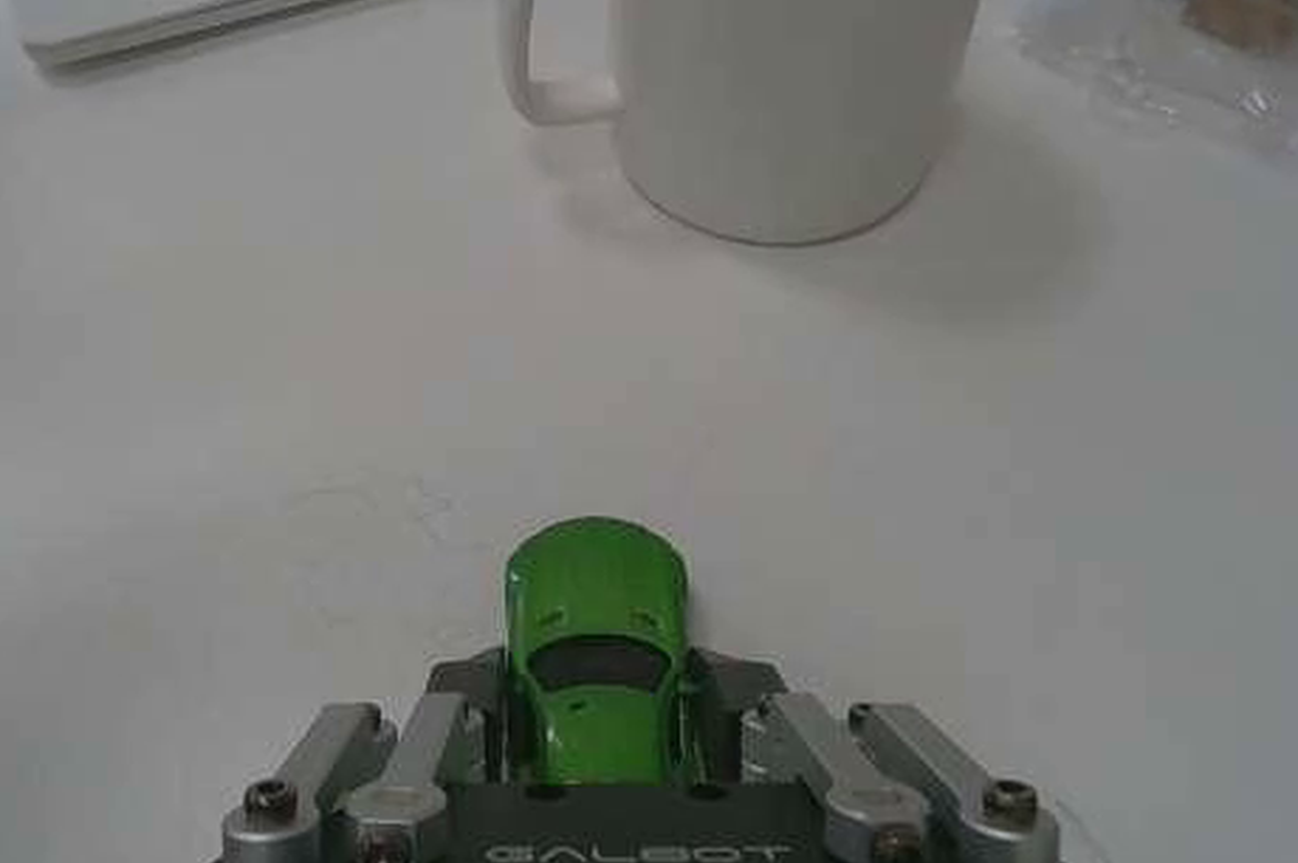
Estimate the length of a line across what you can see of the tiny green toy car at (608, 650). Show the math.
Physical size ≈ 3.3 cm
Edges: (508, 656), (685, 647)
Apparent size = √((685 − 508)² + (656 − 647)²) = 177 px
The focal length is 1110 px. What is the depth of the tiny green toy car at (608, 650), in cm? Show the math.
Distance = focal length × physical size ÷ apparent size = 1110 × 3.3 ÷ 177 = 20.7 cm
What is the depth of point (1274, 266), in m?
0.286
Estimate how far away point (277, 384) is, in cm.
27.3
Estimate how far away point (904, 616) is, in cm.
23.7
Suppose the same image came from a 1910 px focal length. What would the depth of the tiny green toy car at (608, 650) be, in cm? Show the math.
Distance = focal length × physical size ÷ apparent size = 1910 × 3.3 ÷ 177 = 35.6 cm
